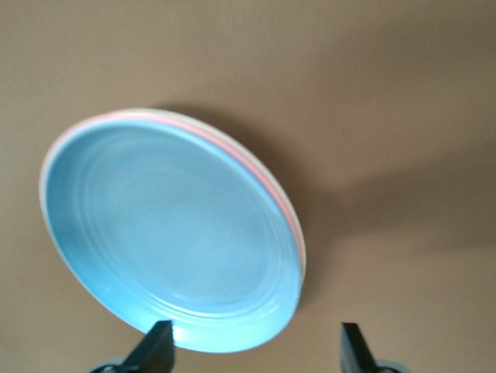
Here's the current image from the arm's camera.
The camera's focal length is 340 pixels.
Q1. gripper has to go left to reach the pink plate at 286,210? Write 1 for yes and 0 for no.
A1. 0

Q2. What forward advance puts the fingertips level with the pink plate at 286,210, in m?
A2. 0.048 m

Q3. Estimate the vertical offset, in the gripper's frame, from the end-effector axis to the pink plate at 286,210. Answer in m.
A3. up 0.056 m

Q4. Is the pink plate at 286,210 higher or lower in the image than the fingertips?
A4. higher

